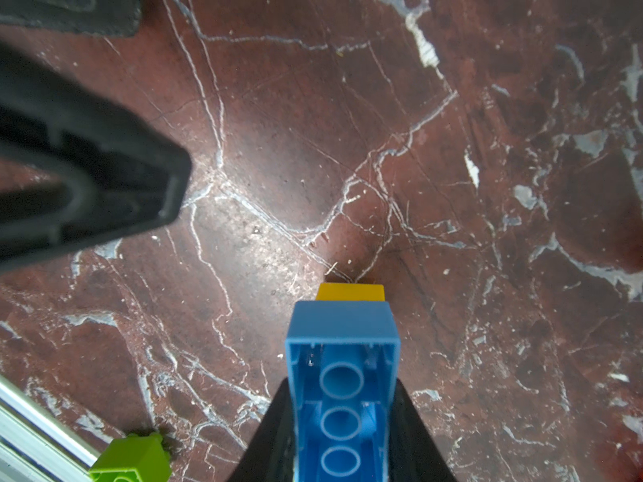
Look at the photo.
Which is farther out, the spot at pixel (213,202) or the blue brick located at (342,333)?
I'd go with the spot at pixel (213,202).
How far does the spot at pixel (106,259) lie from the point of view of this shot?
I'd estimate 15.4 cm.
The spot at pixel (583,75) is how far from the camera?
Close to 10.1 cm.
If I'm looking through this camera, how far away is the spot at pixel (357,236)?
The spot at pixel (357,236) sits about 13.3 cm away.
How far off is the spot at pixel (387,204) from whoever took this picture?
The depth is 12.7 cm.
